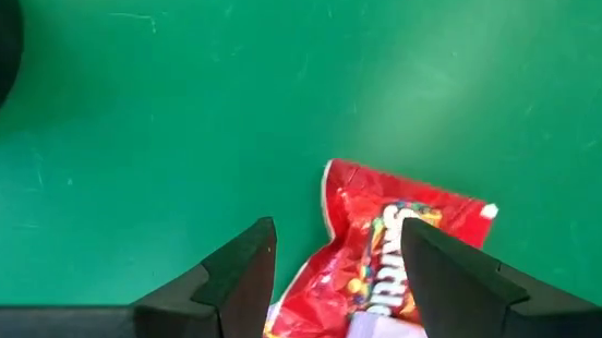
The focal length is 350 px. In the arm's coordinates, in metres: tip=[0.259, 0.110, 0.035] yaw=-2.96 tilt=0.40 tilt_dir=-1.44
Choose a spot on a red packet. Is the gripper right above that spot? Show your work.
Red packet: at (350, 280)
Where the gripper would land: (335, 227)
Gap right in the picture ≈ 0.006 m
Gap up in the picture ≈ -0.021 m
Picture right, in the arm's axes = (cos(yaw), sin(yaw)) = (cos(-2.96), sin(-2.96)) = (-0.984, -0.181)
Picture up, in the arm's axes = (-sin(yaw), cos(yaw)) = (0.181, -0.984)
Move = gap right × picture right + gap up × picture up = 0.006 × (-0.984, -0.181) + (-0.021) × (0.181, -0.984) = (-0.010, 0.020) m
Target = tip + move = (0.259, 0.110) + (-0.010, 0.020) = (0.249, 0.130) m
Length of the move = √((-0.010)² + 0.020²) = 0.022 m
Lined up (within 0.02 m)? 0.022 ≥ 0.02, so no
